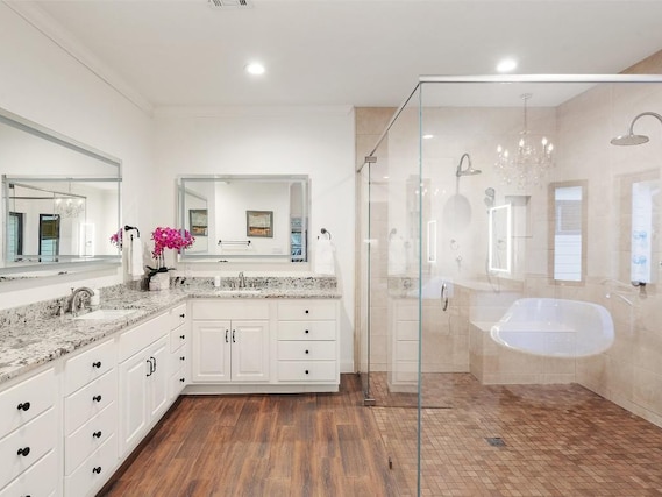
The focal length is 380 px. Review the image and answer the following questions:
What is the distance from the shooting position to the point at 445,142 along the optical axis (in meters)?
1.87

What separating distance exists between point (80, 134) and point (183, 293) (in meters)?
1.36

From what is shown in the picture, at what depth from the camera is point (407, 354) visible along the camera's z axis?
6.93 ft

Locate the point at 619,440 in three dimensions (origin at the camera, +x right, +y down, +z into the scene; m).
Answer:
(1.40, 0.93, 1.80)

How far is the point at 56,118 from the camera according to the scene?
2368mm

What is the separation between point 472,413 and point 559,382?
47 centimetres

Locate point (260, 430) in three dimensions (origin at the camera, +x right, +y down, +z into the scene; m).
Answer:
(-0.49, 1.26, 2.67)

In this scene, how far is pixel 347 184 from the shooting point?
3723 millimetres

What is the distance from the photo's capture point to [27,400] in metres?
1.44

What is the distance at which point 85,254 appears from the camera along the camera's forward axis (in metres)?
2.64

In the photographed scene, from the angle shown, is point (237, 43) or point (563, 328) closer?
point (563, 328)

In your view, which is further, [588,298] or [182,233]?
[182,233]

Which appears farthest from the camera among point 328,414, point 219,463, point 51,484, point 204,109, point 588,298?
point 204,109

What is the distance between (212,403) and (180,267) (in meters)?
1.33

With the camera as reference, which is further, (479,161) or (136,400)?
(136,400)

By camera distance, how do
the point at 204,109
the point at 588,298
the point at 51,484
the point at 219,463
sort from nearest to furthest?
the point at 51,484, the point at 588,298, the point at 219,463, the point at 204,109

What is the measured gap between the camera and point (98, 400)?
189cm

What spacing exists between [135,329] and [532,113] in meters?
2.48

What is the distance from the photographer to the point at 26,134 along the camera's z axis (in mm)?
2115

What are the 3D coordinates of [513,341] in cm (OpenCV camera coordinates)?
(95, 48, 193)

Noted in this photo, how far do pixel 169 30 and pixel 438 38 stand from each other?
1656mm

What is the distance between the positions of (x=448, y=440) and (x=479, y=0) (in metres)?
2.27

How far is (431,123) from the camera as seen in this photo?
1.82 meters
